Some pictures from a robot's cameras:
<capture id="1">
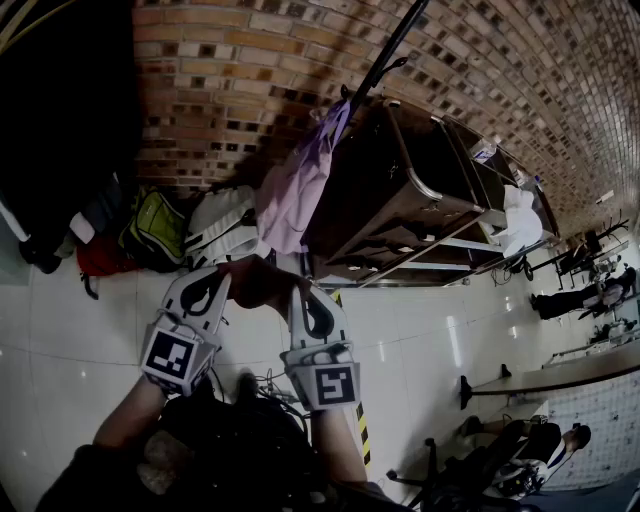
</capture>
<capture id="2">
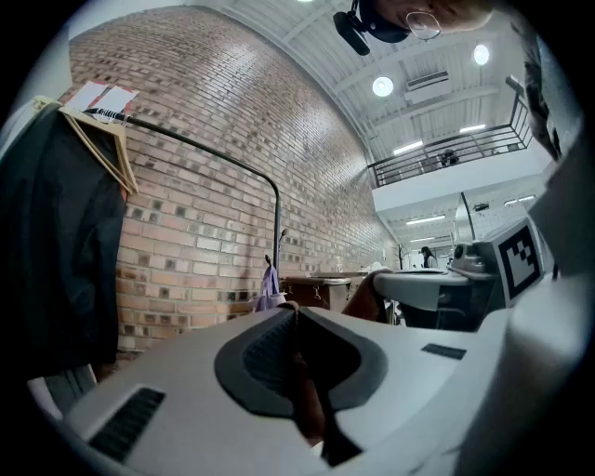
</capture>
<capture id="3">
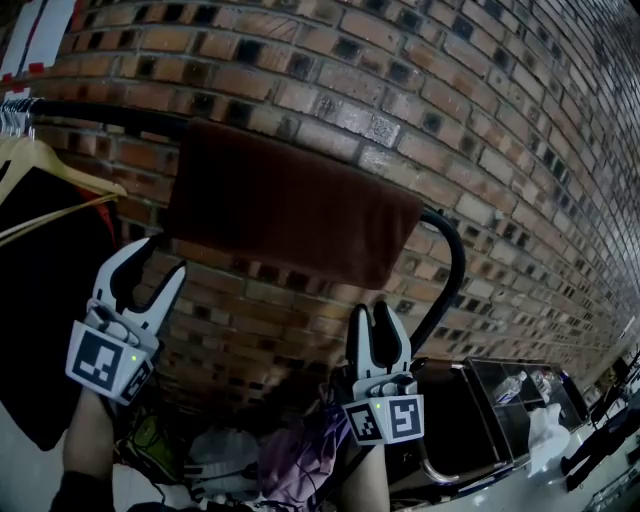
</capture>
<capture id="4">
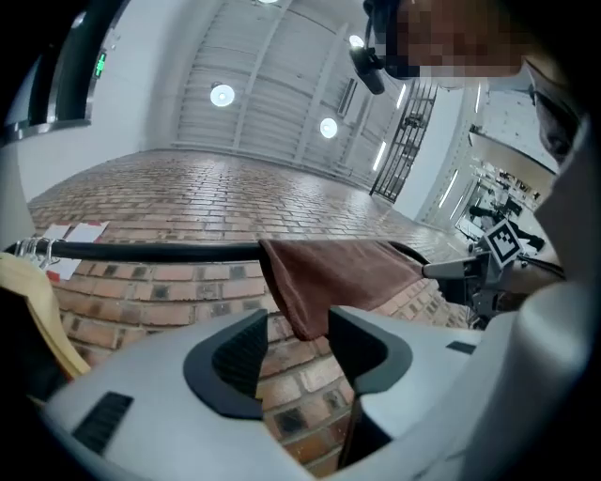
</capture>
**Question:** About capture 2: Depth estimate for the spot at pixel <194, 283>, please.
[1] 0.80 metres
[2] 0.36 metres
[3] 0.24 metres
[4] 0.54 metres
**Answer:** 4

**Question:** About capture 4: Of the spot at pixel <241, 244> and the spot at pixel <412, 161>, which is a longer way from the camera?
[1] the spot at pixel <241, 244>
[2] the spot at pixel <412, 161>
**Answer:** 2

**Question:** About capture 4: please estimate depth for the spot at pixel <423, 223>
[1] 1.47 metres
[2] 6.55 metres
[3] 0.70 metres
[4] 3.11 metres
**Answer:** 4

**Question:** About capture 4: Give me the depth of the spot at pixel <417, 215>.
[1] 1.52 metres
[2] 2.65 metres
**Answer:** 2

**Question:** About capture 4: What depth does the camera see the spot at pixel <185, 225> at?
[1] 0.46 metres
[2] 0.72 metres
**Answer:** 1

